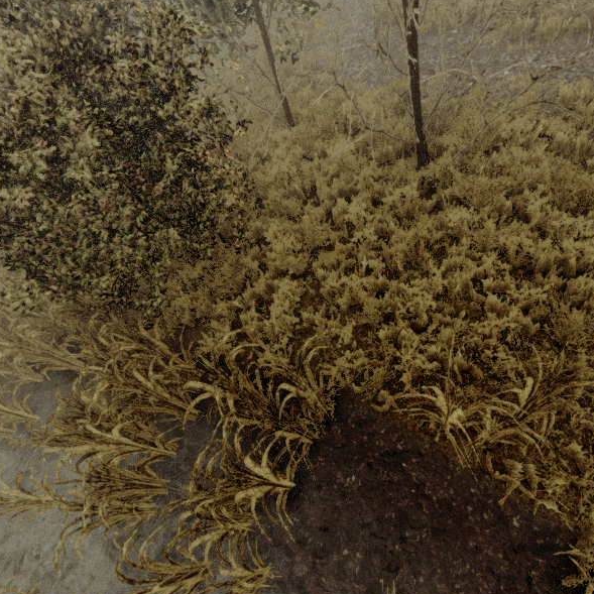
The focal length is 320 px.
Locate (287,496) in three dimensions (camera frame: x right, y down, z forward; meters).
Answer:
(-0.11, 2.45, 3.92)

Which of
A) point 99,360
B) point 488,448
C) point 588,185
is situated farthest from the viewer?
point 588,185

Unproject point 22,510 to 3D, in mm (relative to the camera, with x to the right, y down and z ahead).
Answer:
(-3613, 2819, 4279)

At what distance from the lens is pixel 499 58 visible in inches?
299

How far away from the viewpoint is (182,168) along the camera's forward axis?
15.4 ft

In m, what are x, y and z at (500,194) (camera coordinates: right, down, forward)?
(3.07, -1.55, 4.83)

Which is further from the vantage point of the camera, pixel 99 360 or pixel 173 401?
pixel 173 401

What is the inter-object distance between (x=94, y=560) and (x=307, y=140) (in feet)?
27.1

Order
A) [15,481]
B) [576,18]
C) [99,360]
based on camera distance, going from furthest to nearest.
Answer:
[576,18], [15,481], [99,360]

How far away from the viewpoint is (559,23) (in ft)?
23.7

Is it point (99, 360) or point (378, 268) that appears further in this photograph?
point (378, 268)

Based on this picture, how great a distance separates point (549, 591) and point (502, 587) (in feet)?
1.22

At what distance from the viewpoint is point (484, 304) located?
4.45m

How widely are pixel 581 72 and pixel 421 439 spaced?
8.02 m

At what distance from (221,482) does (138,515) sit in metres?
2.06

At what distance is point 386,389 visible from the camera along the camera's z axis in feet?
13.5

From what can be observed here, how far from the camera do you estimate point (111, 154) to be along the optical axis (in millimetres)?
3986

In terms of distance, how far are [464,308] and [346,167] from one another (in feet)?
11.4

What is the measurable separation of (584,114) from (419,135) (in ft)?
10.1

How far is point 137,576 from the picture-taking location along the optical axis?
157 inches

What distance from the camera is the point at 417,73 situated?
15.3 feet

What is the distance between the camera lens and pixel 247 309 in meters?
5.73

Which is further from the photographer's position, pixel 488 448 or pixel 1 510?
pixel 1 510
